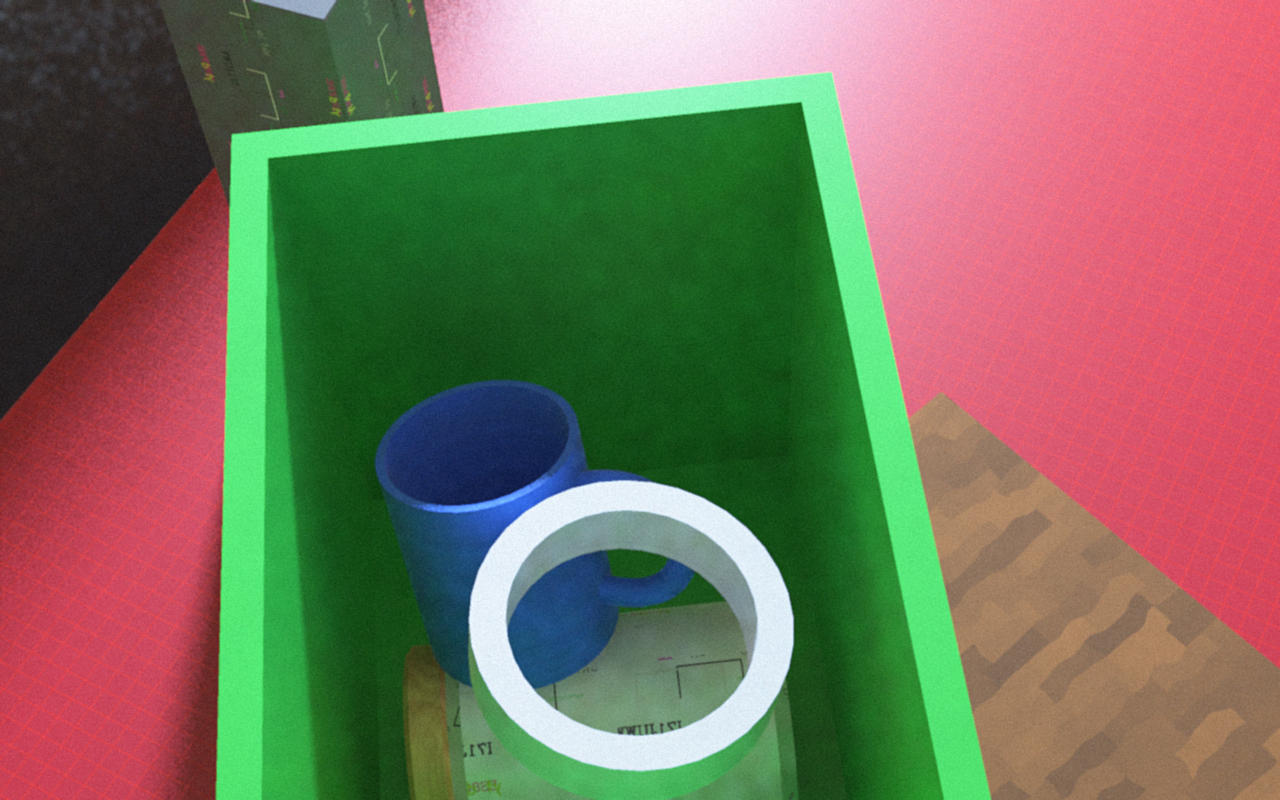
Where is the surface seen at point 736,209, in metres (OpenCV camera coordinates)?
(0.034, -0.067, 0.672)

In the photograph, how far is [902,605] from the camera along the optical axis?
528mm

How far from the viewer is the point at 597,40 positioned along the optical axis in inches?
37.58

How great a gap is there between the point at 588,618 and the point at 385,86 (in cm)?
24.1

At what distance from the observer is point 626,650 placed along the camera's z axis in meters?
0.67

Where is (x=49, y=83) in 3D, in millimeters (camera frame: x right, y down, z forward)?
(-329, -176, 1065)

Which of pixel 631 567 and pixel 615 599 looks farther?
pixel 631 567

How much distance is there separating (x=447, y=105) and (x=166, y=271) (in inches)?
6.26

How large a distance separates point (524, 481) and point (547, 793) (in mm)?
109

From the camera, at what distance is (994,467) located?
80.5cm

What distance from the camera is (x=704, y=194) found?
663 millimetres

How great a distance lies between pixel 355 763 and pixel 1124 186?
1.478 ft

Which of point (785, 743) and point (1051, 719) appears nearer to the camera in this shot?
point (785, 743)

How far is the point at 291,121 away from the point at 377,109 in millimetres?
34

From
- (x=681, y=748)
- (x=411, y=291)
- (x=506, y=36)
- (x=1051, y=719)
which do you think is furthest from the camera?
(x=506, y=36)

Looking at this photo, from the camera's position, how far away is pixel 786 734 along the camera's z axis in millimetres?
653

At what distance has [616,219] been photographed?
0.67 metres

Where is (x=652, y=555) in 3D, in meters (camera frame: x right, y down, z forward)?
(0.005, 0.064, 0.785)

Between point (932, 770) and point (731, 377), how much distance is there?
0.905 ft

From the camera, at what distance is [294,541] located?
59.6cm

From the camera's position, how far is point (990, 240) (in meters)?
0.87

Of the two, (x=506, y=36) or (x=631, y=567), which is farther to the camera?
(x=506, y=36)

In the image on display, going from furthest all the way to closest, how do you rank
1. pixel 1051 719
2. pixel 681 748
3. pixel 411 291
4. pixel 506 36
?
pixel 506 36 → pixel 1051 719 → pixel 411 291 → pixel 681 748
